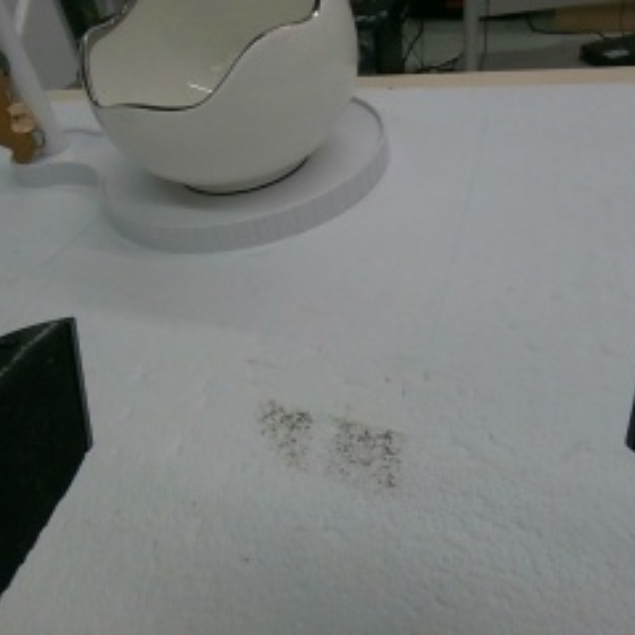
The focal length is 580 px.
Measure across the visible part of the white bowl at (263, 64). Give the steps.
Real size ≈ 12.4 cm
Edge pixels: (88, 96), (350, 96)
Size in pixels = 350 - 88 = 262 px
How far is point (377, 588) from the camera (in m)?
0.149
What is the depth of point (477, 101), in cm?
36.3
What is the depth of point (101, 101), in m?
0.273
